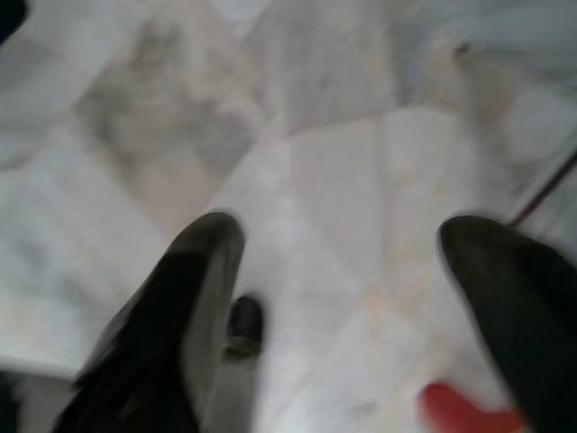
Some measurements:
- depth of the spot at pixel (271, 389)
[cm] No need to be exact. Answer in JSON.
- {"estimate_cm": 61}
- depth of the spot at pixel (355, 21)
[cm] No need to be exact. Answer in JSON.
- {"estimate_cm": 75}
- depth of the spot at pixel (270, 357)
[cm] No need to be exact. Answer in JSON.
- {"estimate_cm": 61}
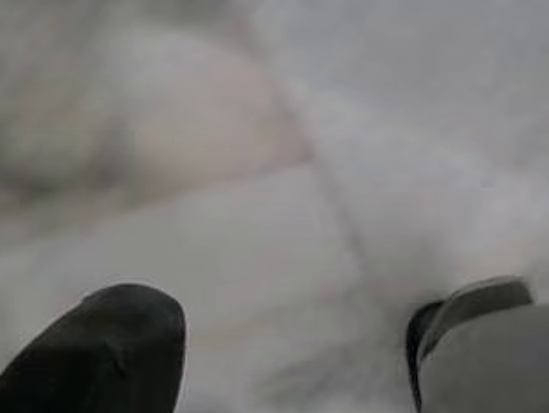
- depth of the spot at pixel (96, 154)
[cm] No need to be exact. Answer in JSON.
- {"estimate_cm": 64}
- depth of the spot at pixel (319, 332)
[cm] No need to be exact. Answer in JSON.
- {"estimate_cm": 60}
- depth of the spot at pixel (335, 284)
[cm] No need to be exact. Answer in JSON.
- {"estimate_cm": 60}
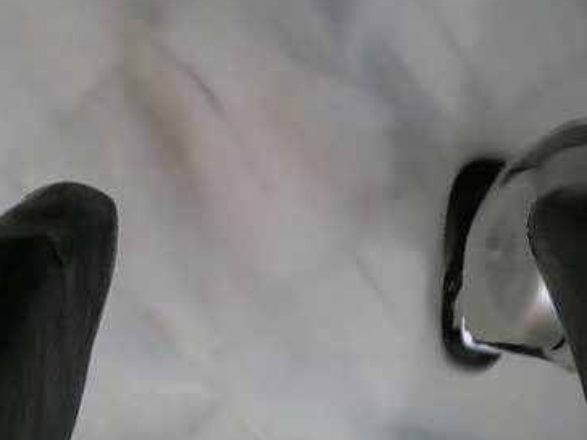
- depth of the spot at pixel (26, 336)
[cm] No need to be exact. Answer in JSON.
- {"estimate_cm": 7}
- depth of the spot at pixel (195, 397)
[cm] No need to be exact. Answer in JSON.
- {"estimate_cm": 64}
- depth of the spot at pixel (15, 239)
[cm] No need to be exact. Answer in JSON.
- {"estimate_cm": 7}
